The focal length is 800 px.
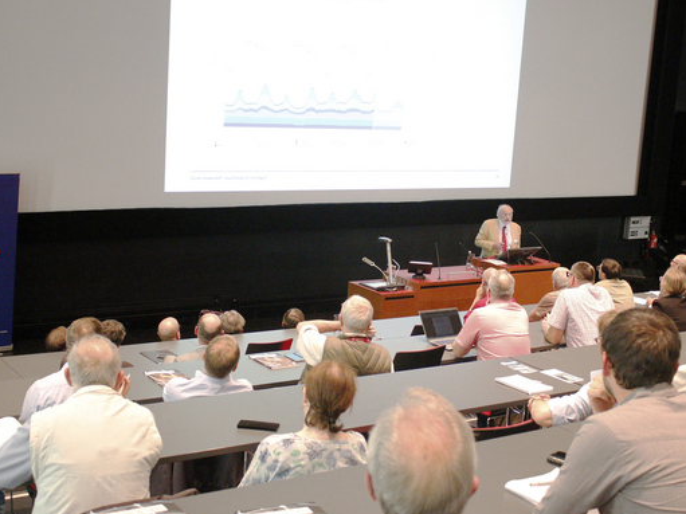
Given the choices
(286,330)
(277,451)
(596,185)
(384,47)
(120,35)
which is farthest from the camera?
(596,185)

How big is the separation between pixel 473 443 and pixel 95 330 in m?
2.99

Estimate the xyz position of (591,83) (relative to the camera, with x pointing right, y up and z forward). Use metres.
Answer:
(3.11, 2.17, 9.96)

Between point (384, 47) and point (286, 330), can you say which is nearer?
point (286, 330)

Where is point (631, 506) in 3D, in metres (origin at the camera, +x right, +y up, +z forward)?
(0.71, -0.61, 1.94)

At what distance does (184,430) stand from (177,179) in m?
4.89

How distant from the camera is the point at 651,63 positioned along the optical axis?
407 inches

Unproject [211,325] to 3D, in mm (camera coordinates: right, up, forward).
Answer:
(-778, -405, 4729)

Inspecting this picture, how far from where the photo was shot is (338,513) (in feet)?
6.84

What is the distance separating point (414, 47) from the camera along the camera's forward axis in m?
8.61

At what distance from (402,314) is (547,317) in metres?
2.19

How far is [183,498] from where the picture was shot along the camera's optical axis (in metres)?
2.15

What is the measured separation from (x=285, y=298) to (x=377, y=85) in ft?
8.21

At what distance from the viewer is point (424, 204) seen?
9.01 meters

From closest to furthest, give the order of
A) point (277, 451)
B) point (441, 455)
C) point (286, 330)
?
point (441, 455), point (277, 451), point (286, 330)

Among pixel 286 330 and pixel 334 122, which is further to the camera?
pixel 334 122

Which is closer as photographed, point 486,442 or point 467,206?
point 486,442

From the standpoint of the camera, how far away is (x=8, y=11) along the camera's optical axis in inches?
255

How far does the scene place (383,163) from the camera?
8655 mm

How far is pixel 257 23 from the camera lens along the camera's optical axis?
7.67m

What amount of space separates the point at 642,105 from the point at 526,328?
21.7 feet

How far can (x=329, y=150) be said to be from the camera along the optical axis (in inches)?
328

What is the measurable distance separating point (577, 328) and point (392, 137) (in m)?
3.95
